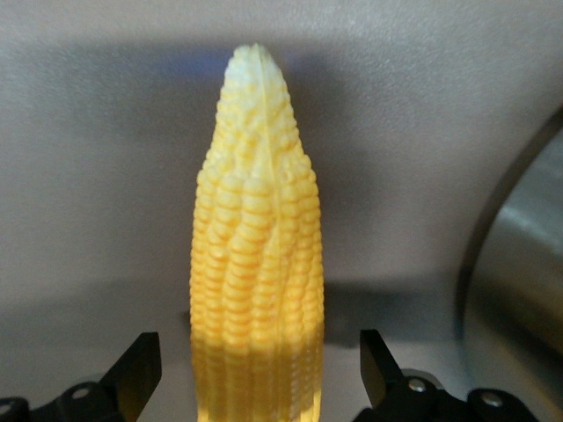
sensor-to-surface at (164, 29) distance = 0.107 metres.
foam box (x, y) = Not in frame.
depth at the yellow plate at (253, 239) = Can't see any yellow plate.
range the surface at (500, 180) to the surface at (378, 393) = 0.089 metres.
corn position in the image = (255, 246)
